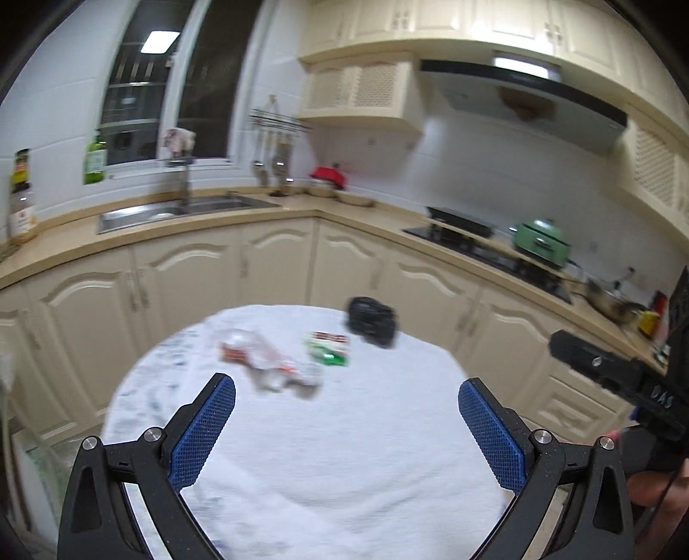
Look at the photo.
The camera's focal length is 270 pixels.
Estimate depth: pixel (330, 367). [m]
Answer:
That's 0.376 m.
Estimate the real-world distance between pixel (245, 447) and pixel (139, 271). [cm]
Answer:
About 81.3 cm apart.
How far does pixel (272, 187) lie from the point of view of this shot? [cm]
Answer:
It's about 164.9 cm away.
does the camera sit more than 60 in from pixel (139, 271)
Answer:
No.
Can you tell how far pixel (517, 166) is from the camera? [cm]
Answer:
Looks like 115.4 cm.
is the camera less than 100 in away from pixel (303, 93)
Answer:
Yes.
